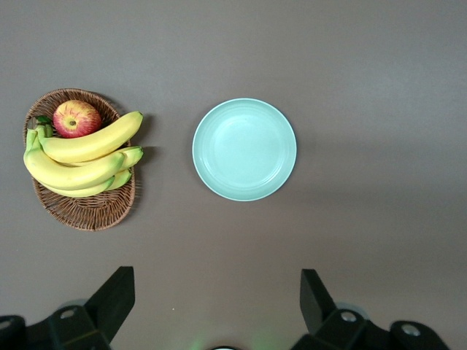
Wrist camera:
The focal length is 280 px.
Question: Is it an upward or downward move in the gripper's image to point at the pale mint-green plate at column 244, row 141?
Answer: Shift up.

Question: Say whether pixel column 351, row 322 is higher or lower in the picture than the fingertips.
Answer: In the picture, pixel column 351, row 322 appears lower than the fingertips.

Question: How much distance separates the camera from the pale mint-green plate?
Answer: Depth: 22.0in.

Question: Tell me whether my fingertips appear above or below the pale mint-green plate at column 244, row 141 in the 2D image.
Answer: In the 2D image, the fingertips are below the pale mint-green plate at column 244, row 141.

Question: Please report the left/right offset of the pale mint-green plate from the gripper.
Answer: My estimate is 1.0in to the right.

